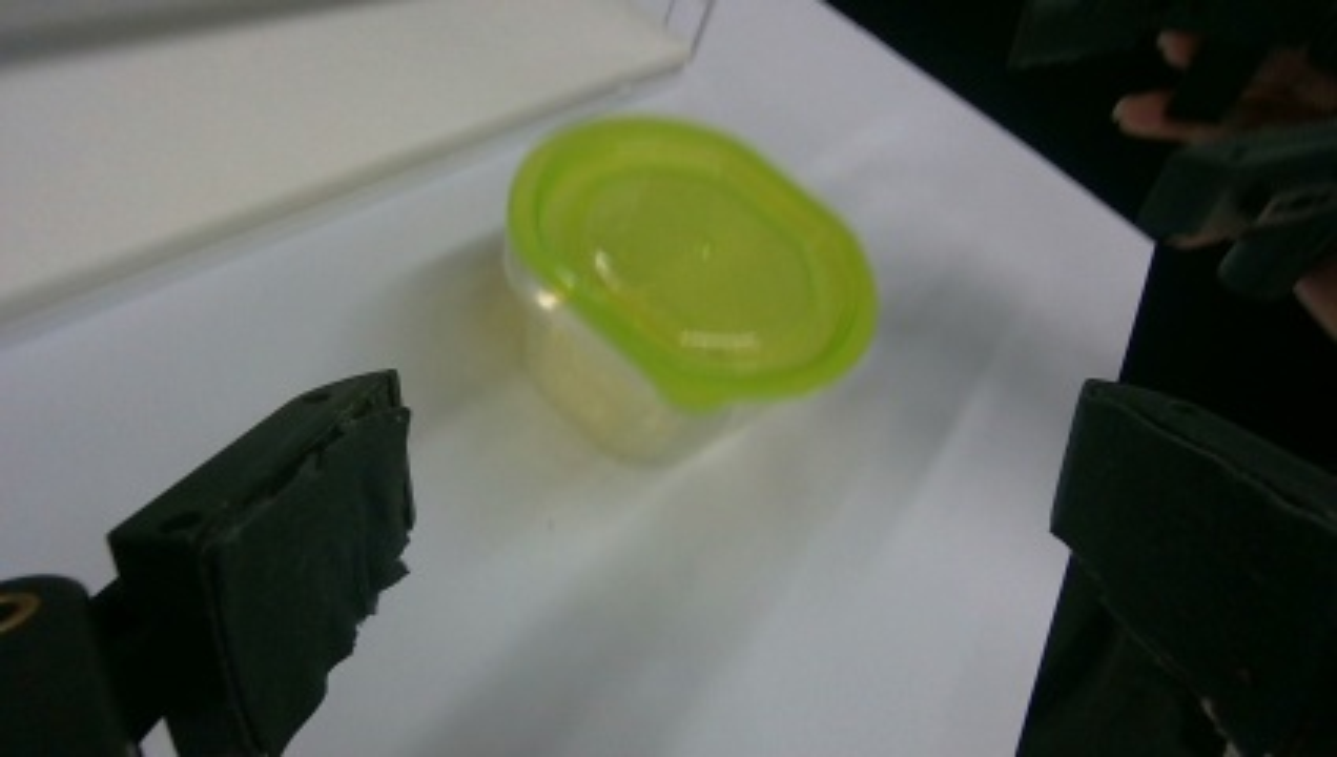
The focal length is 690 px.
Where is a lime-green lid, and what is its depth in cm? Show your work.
Location: (704, 263)
Edges: (558, 134), (831, 378)
Size in pixels = √((831 - 558)² + (378 - 134)²) = 366 px
True size ≈ 10.0 cm
Depth = focal length × true size / size in pixels = 690 × 10.0 / 366 = 18.9 cm
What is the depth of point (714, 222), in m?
0.204
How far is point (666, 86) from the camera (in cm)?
35.1
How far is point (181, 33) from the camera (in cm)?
23.1
